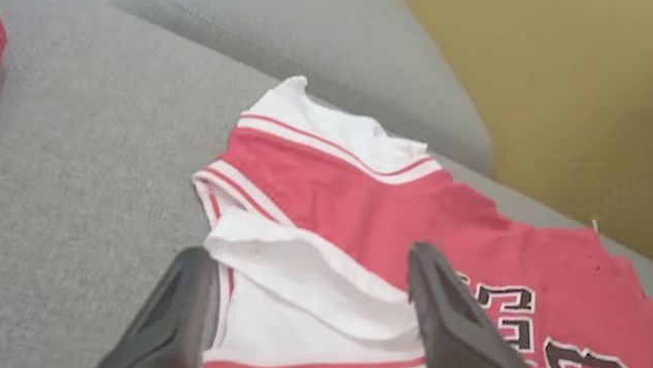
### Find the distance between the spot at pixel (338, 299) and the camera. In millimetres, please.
228

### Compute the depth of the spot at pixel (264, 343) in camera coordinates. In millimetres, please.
194

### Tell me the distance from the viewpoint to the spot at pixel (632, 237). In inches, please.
30.7

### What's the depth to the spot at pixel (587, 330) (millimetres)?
336

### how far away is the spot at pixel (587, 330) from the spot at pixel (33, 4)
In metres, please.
0.424

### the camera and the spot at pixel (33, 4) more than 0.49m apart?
no

